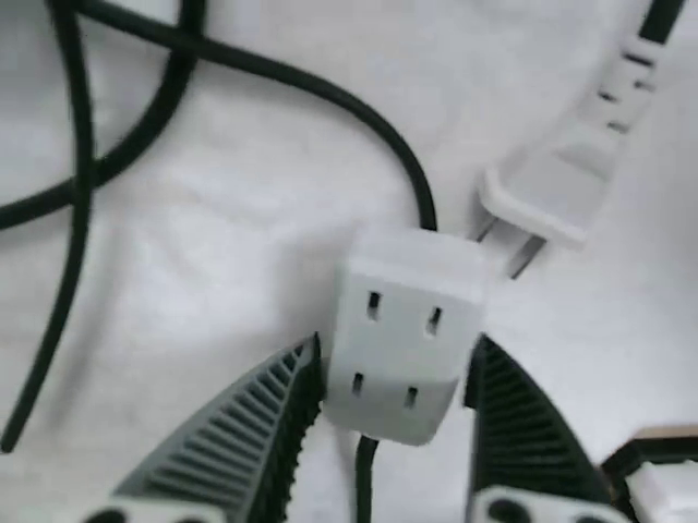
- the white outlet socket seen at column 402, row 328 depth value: 10.0 centimeters
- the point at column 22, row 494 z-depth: 14.4 centimeters
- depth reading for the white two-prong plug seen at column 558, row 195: 10.1 centimeters
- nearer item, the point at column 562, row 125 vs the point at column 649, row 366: the point at column 562, row 125
